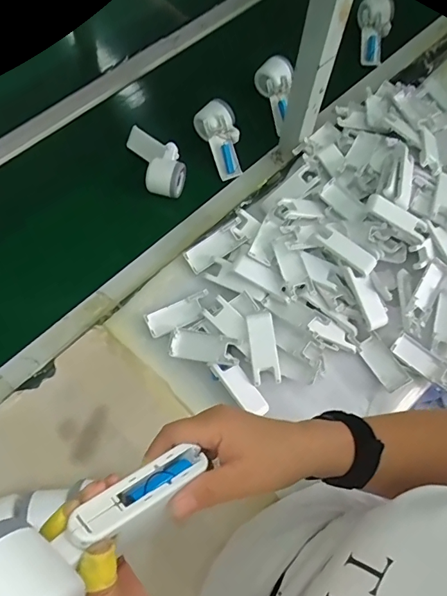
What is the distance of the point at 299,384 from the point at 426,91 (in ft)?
1.897

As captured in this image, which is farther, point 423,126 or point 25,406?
point 423,126

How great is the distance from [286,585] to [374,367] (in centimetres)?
37.6

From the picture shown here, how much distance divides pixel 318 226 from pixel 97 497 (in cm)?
53.6

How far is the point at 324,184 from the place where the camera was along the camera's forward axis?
70.8 cm

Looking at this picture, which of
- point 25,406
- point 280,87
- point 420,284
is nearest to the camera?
point 25,406

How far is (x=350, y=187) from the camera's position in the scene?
2.427 ft

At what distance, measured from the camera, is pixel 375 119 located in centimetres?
73.7

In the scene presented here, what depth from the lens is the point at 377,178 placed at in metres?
0.701

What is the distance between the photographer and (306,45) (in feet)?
1.959

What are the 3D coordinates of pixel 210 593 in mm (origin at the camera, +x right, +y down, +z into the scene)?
(-13, 302, 443)

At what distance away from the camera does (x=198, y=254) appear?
68.4cm

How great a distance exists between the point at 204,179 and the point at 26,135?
31.6 centimetres

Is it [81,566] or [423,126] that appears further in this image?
[423,126]

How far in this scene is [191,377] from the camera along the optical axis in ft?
2.059

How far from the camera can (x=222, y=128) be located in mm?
742

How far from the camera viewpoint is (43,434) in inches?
23.70

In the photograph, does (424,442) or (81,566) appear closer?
(81,566)

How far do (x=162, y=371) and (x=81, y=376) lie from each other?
0.117 meters

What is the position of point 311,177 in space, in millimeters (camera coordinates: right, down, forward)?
(142, -194, 718)

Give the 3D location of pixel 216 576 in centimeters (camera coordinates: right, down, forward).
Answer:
(-0.7, 29.4, 45.7)

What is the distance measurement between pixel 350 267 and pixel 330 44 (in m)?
0.294

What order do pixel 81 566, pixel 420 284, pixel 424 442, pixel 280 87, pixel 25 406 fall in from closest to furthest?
pixel 81 566 < pixel 424 442 < pixel 25 406 < pixel 420 284 < pixel 280 87
